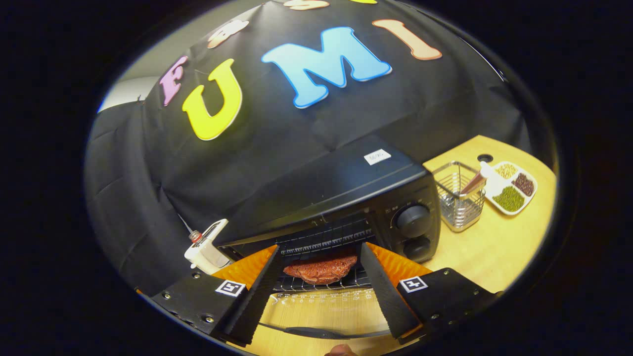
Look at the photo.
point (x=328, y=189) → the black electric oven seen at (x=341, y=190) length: 21 millimeters
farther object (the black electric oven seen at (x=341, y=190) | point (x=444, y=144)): point (x=444, y=144)
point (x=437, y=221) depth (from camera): 138 millimeters
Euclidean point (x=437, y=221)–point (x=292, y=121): 444 millimeters
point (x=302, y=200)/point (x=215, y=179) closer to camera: point (x=302, y=200)
